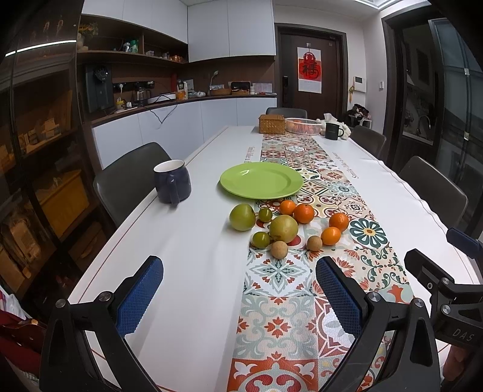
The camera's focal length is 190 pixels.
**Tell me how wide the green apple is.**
About 0.05 m

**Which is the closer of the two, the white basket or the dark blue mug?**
The dark blue mug

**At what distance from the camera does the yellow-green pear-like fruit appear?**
About 0.29 m

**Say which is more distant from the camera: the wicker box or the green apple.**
The wicker box

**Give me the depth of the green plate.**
About 0.51 m

